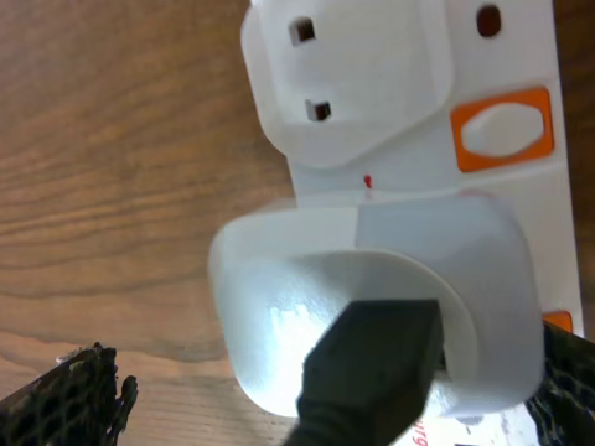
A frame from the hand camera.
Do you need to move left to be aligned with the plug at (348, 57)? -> no
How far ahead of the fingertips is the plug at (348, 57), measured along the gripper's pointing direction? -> about 2.7 cm
